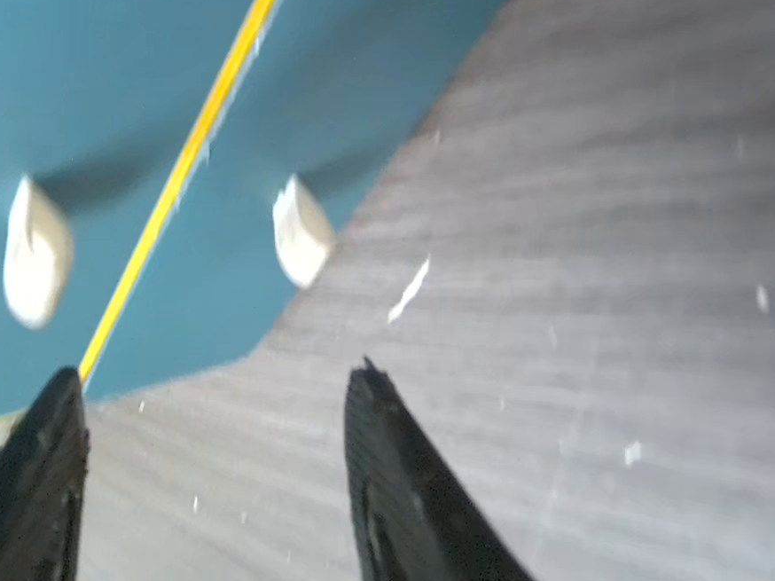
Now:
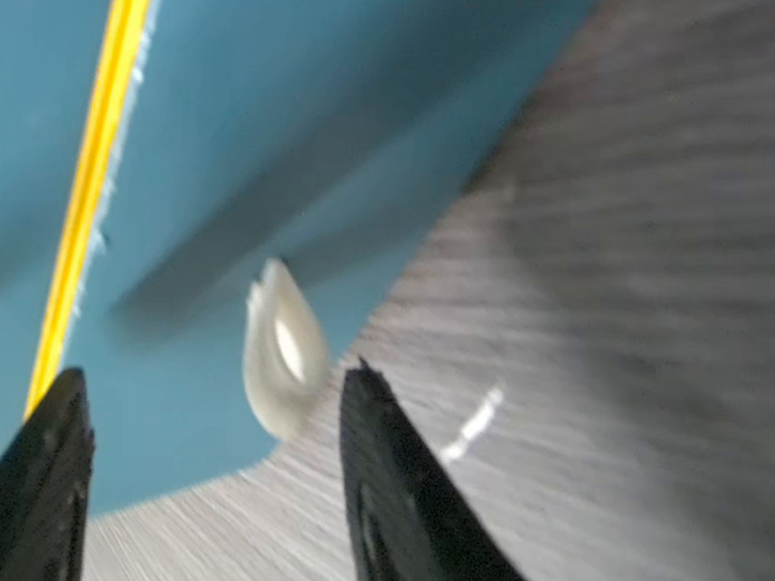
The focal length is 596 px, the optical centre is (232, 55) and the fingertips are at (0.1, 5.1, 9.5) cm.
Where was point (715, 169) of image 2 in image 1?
[552, 114]
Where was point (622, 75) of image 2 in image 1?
[503, 63]
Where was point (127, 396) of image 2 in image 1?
[169, 296]
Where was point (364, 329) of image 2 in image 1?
[331, 242]
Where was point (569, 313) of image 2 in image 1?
[471, 208]
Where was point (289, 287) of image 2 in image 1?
[304, 196]
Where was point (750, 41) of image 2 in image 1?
[571, 41]
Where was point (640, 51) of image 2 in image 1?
[514, 49]
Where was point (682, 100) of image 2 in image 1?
[535, 75]
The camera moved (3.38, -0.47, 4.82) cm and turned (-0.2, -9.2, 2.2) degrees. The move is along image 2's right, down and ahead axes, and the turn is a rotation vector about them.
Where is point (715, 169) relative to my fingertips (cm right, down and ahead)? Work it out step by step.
Match in image 1: (552, 114)
Lens distortion: small
With the camera's turn undone = (552, 114) rotated by (0.2, 9.2, -2.2) degrees = (690, 103)
Parallax in y = 103 − 169 = -66 px
Pixels from centre = 103 − 55 = 48 px
Depth = (focal length × move down − pixels from centre × move ahead) ÷ parallax = (596 × (-0.47) − 48 × 4.82) ÷ (-66) = (-280.12 − 231.36) ÷ (-66) = -511.48 ÷ (-66) = 7.7 cm
Right of the camera = (x − centre x) × depth ÷ focal length = (715 − 232) × 7.7 ÷ 596 = 6.2 cm
Down from the camera = (y − centre y) × depth ÷ focal length = (169 − 55) × 7.7 ÷ 596 = 1.5 cm
From the fingertips = (right, down, depth) − fingertips = (6.2, 1.5, 7.7) − (0.1, 5.1, 9.5) = (6.1, -3.6, -1.8) cm
Would closing now pinch that exact spot? no
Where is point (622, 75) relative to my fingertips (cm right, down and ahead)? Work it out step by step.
Match in image 1: (503, 63)
Lens distortion: small
With the camera's turn undone = (503, 63) rotated by (0.2, 9.2, -2.2) degrees = (629, 48)
Parallax in y = 48 − 75 = -27 px
Pixels from centre = 48 − 55 = -7 px
Depth = (focal length × move down − pixels from centre × move ahead) ÷ parallax = (596 × (-0.47) − (-7) × 4.82) ÷ (-27) = (-280.12 − (-33.74)) ÷ (-27) = -246.38 ÷ (-27) = 9.1 cm
Right of the camera = (x − centre x) × depth ÷ focal length = (622 − 232) × 9.1 ÷ 596 = 6.0 cm
Down from the camera = (y − centre y) × depth ÷ focal length = (75 − 55) × 9.1 ÷ 596 = 0.3 cm
From the fingertips = (right, down, depth) − fingertips = (6.0, 0.3, 9.1) − (0.1, 5.1, 9.5) = (5.9, -4.8, -0.4) cm
Would closing now pinch that exact spot? no
